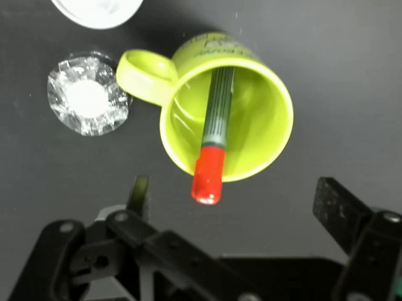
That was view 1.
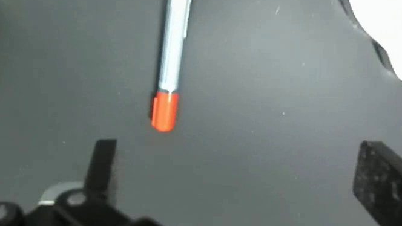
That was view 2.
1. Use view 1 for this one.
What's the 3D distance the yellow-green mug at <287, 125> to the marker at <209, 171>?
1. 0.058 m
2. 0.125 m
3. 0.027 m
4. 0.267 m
1.
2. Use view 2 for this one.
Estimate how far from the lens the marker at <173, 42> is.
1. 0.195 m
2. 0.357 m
2.
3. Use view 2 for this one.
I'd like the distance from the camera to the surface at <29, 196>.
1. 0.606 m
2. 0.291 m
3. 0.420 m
3.
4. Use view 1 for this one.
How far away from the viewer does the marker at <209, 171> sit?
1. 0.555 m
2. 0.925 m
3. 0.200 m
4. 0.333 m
3.
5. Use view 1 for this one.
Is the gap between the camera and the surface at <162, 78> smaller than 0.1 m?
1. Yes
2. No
2.
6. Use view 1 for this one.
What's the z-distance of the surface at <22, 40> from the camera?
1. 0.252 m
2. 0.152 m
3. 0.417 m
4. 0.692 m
1.
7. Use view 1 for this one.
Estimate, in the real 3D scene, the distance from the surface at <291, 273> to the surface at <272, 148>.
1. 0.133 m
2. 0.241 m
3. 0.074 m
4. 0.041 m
1.
